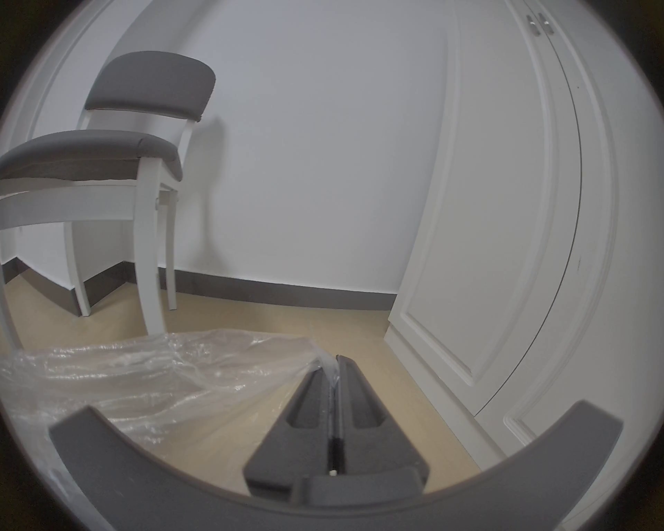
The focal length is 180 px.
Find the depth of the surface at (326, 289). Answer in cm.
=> 72.9
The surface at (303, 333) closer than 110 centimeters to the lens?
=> yes
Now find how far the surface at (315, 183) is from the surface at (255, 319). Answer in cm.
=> 51.6
